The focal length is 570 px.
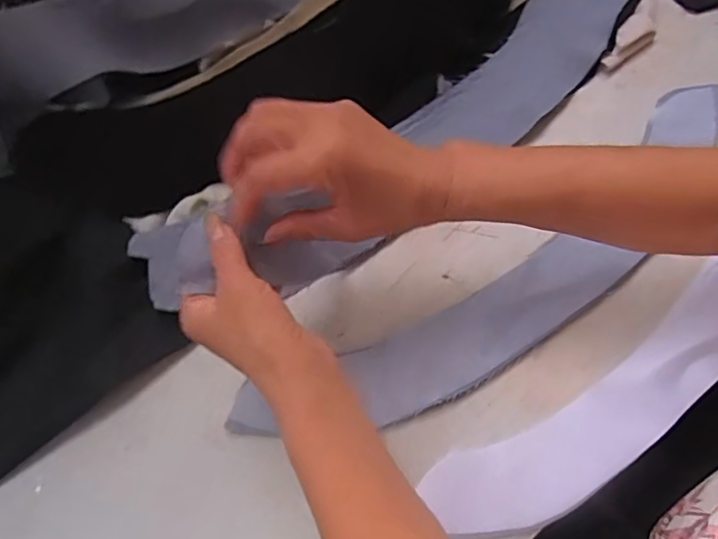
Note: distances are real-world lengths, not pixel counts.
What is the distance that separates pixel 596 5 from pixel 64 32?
1.403 ft

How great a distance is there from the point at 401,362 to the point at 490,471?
102 mm

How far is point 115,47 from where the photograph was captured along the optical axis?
1.602 feet

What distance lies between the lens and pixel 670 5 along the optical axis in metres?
0.513

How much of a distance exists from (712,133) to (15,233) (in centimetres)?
57.3

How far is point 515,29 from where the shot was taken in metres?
0.534

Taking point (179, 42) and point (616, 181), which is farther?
point (179, 42)

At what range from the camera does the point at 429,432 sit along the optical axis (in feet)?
1.319

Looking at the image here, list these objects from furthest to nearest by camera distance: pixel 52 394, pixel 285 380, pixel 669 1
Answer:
pixel 669 1 > pixel 52 394 > pixel 285 380

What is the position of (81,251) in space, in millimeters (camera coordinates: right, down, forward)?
(-206, -10, 497)

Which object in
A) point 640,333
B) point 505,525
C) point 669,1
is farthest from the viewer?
point 669,1

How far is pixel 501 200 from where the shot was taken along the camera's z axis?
0.345m

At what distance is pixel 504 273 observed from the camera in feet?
1.456

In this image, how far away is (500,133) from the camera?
484mm

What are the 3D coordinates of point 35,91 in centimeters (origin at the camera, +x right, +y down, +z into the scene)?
(-23.2, -12.8, 50.0)

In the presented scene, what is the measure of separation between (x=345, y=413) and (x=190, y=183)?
305 mm

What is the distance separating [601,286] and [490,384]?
11.3 cm

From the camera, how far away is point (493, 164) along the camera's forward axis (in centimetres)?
34.4

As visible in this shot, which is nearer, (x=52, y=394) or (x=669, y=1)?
(x=52, y=394)

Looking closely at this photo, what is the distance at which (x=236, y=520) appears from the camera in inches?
16.04

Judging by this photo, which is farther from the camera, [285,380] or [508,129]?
[508,129]

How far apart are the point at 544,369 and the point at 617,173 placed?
0.156 metres

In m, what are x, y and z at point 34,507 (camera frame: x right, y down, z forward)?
(-0.222, 0.171, 0.439)
